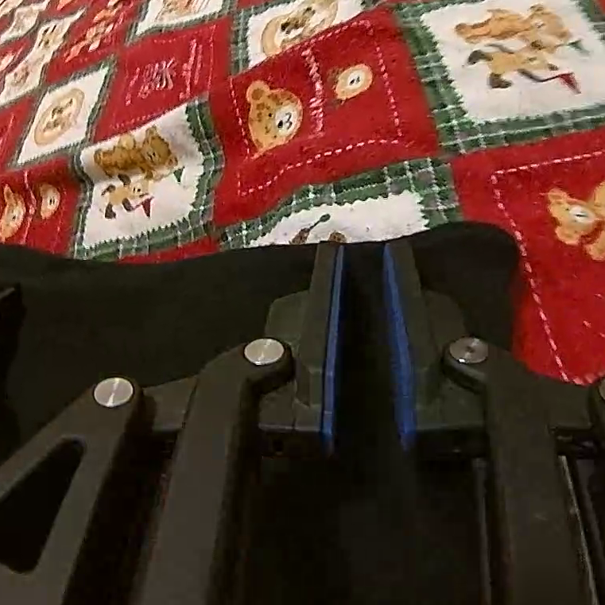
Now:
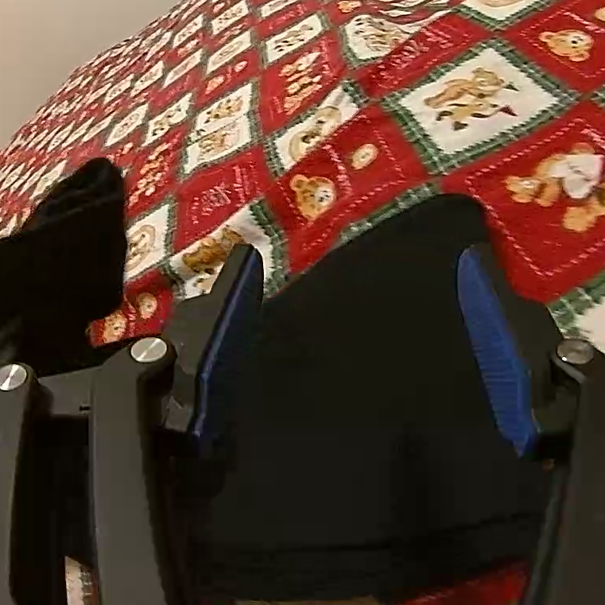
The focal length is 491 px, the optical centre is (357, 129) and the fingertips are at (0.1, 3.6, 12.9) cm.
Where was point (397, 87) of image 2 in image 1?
out of view
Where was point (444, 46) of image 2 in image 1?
out of view
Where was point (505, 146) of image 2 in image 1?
[556, 136]
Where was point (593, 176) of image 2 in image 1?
out of view
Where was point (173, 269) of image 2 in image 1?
[82, 165]
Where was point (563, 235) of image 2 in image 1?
out of view
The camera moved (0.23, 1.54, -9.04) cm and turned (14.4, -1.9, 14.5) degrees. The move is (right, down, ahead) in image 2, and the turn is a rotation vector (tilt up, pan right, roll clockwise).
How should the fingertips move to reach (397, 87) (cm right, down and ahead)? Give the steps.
Same point in image 1: out of view, so can't triangulate
Depth ≈ 33.6 cm
Right of the camera = (x - centre x) · depth / focal length = (397 - 357) · 33.6 / 491 = 2.7 cm
Down from the camera = (y - centre y) · depth / focal length = (87 - 129) · 33.6 / 491 = -2.9 cm
From the fingertips = (right, down, depth) - fingertips = (2.7, -2.9, 33.6) - (0.1, 3.6, 12.9) = (2.6, -6.5, 20.7) cm
Between the fingers? no
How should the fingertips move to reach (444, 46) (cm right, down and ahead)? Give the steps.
Same point in image 1: out of view, so can't triangulate
Depth ≈ 35.0 cm
Right of the camera ≈ 6.3 cm
Down from the camera ≈ -6.1 cm
From the fingertips = (right, down, depth) - fingertips = (6.3, -6.1, 35.0) - (0.1, 3.6, 12.9) = (6.2, -9.7, 22.1) cm
Between the fingers? no
